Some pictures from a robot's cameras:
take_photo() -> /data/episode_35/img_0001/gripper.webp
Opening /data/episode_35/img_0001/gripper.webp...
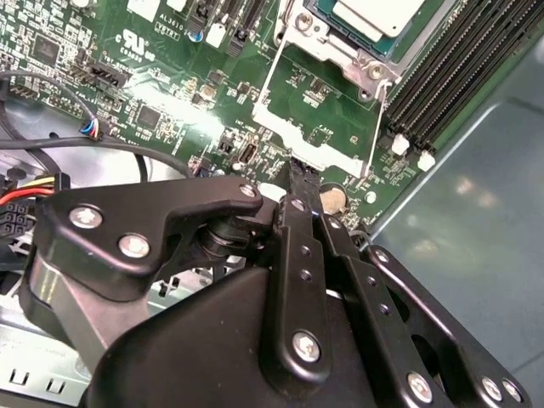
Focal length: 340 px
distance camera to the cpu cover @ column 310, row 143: 8 inches
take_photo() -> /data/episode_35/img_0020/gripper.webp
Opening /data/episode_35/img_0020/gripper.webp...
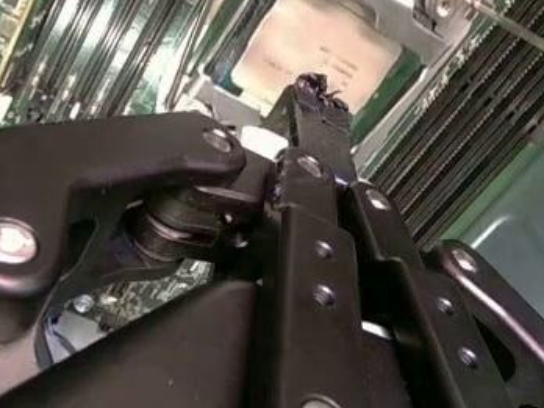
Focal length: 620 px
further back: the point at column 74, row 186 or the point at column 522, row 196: the point at column 522, row 196
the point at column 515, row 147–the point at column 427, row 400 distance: 6 inches
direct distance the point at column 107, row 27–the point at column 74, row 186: 5 inches
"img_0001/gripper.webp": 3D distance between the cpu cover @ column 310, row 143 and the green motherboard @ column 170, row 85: 3 inches
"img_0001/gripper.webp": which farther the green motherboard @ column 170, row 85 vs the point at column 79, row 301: the green motherboard @ column 170, row 85
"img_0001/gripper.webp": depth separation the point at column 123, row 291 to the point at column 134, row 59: 4 inches
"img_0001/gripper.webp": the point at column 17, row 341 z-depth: 7 inches
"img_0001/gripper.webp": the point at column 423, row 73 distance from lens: 7 inches
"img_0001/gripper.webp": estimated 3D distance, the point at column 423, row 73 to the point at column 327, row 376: 7 inches
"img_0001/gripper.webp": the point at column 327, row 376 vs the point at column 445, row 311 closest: the point at column 327, row 376
